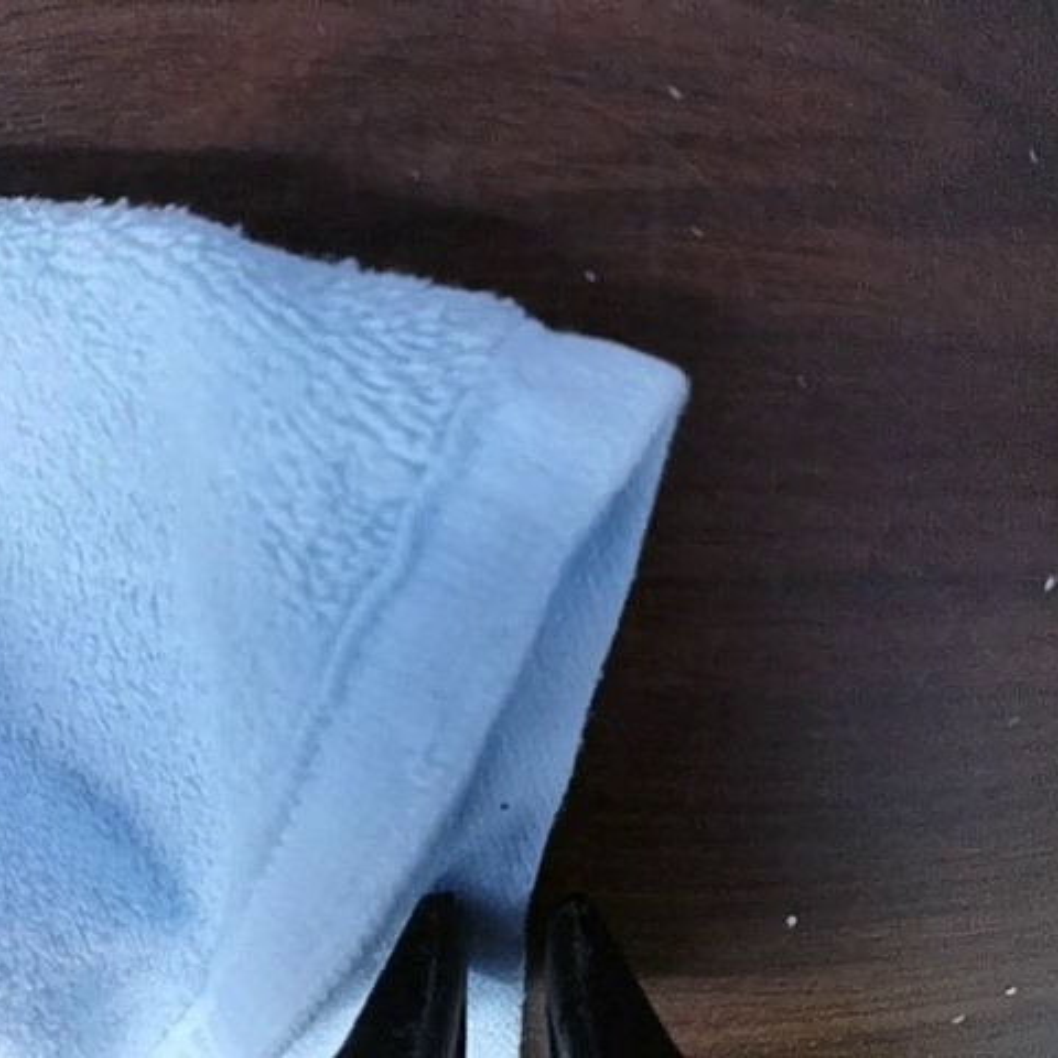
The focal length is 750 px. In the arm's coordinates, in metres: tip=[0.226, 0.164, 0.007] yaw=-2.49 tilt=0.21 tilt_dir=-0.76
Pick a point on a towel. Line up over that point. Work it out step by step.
Towel: pixel (210, 552)
Where the gripper would land: (506, 925)
Gap right in the image ≈ -0.028 m
Gap up in the image ≈ 0.056 m
Image right, in the arm's axes = (cos(yaw), sin(yaw)) = (cos(-2.49), sin(-2.49)) = (-0.795, -0.606)
Image up, in the arm's axes = (-sin(yaw), cos(yaw)) = (0.606, -0.795)
Move = gap right × image right + gap up × image up = -0.028 × (-0.795, -0.606) + 0.056 × (0.606, -0.795) = (0.056, -0.028) m
New position = tip + move = (0.226, 0.164) + (0.056, -0.028) = (0.282, 0.136) m
Distance to move = √(0.056² + (-0.028)²) = 0.063 m
Lined up before moving (within 0.02 m)? 0.063 ≥ 0.02, so no
